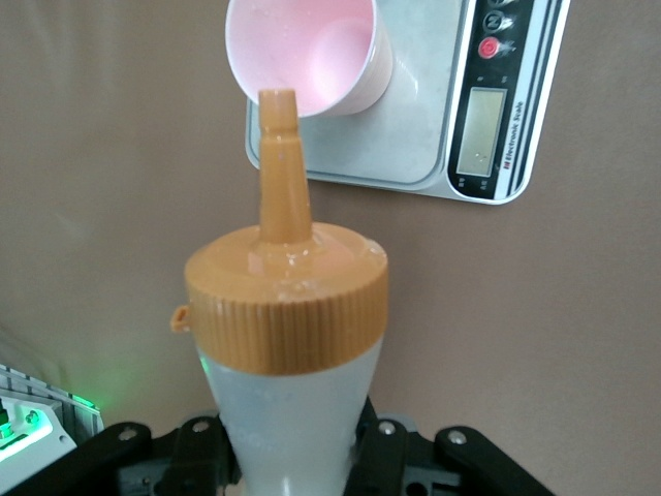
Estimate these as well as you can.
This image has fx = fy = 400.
Which has the larger depth value, the surface at (233, 340) or the surface at (592, 99)?
A. the surface at (233, 340) B. the surface at (592, 99)

B.

How much distance separates the camera from the surface at (429, 203)?
A. 0.299 meters B. 0.428 meters

A.

Based on this photo, what's the distance between the surface at (592, 99) and the surface at (429, 203)?
A. 0.017 meters B. 0.033 meters C. 0.063 meters D. 0.120 meters

D.

